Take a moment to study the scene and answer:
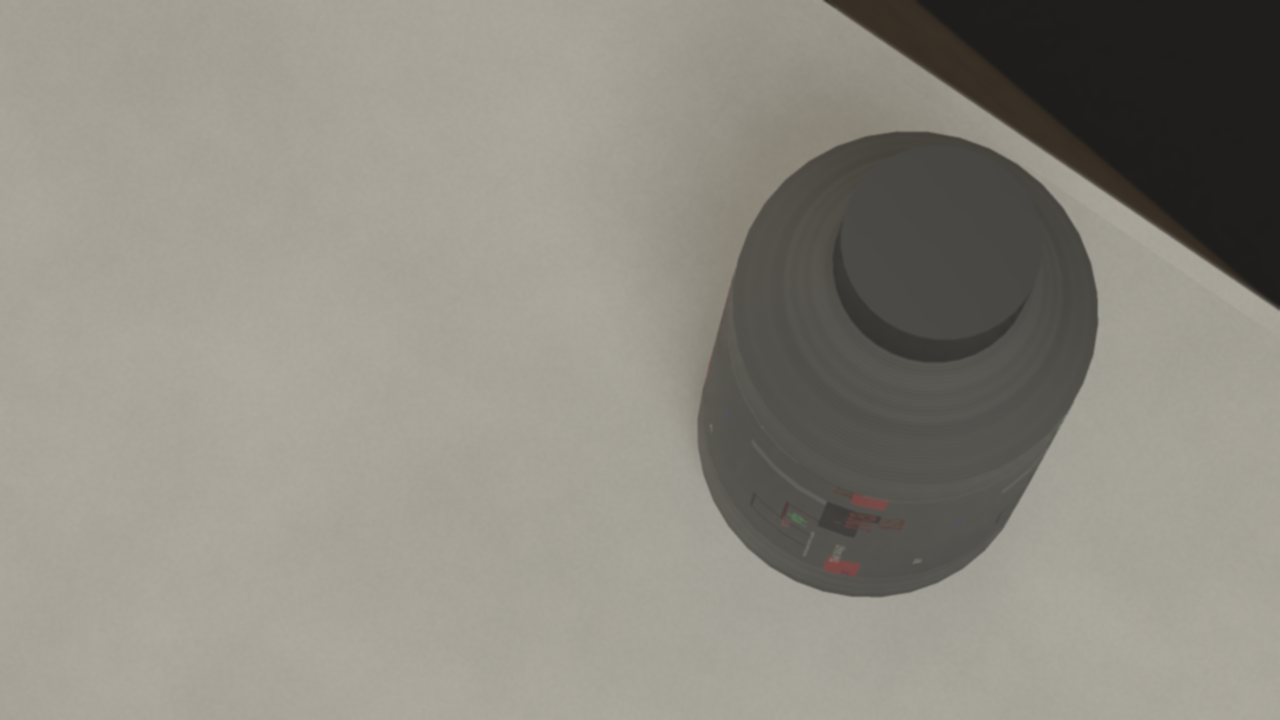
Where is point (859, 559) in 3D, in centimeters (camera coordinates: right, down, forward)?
(3.6, 3.2, 83.8)

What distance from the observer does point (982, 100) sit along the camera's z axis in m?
2.219

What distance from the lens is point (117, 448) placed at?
2.836ft

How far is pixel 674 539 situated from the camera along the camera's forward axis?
2.840 ft

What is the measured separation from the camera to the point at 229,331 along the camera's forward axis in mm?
871

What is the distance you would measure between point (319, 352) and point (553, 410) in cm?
4.1

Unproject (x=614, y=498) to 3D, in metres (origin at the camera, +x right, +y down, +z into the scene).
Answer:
(-0.004, 0.023, 0.867)

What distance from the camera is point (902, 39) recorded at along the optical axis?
2.224 meters

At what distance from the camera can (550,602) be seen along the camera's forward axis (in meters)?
0.862

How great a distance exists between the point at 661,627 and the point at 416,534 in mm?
44

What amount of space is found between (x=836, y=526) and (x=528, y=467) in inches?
2.69

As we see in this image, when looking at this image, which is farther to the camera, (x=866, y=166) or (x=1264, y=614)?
(x=1264, y=614)

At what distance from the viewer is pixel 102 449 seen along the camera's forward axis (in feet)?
2.835

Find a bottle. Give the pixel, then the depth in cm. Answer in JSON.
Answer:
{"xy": [893, 361], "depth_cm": 77.3}

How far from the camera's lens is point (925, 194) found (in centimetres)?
76.4

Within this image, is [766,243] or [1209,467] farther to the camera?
[1209,467]

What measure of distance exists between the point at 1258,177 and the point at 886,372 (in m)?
1.344
